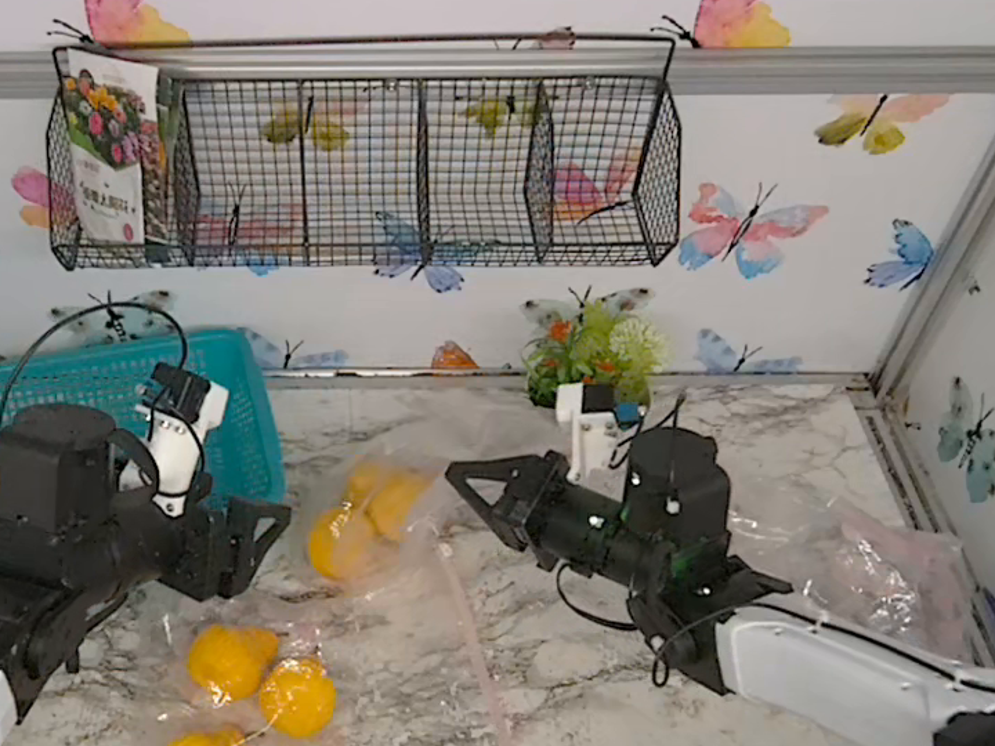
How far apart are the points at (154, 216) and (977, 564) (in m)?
0.935
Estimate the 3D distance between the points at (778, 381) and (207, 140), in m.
0.724
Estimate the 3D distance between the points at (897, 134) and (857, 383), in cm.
33.0
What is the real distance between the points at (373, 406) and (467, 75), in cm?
40.1
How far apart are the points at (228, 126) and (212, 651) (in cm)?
48.7
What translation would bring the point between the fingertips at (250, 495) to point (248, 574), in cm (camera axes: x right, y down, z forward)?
0.5, 5.2, -7.3
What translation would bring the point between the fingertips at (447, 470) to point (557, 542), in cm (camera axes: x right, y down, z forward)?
7.5, 5.4, -7.7
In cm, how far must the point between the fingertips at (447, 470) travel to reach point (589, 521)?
13.7
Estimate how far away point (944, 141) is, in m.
1.021
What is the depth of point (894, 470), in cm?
117.7
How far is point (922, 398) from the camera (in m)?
1.219
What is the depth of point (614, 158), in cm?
99.8
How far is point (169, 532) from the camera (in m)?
0.670
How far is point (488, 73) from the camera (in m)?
0.939
